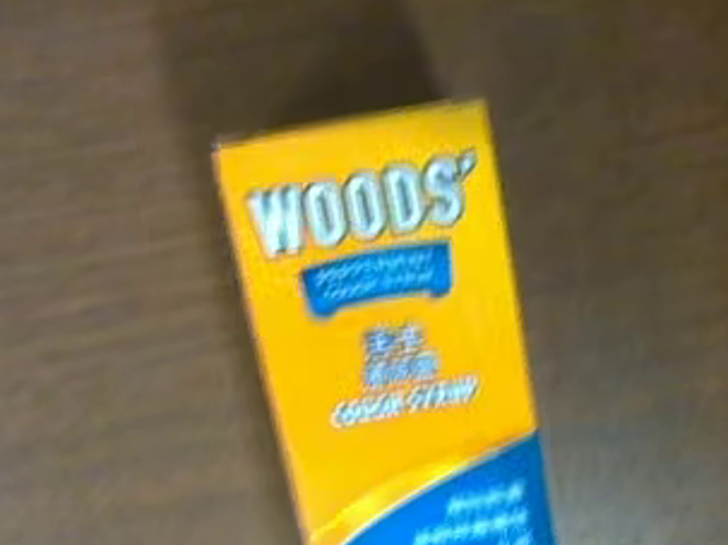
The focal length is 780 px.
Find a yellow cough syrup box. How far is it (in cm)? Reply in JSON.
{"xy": [359, 198], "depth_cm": 16.0}
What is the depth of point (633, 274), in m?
0.215
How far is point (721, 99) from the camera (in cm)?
21.1
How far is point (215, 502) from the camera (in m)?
0.211
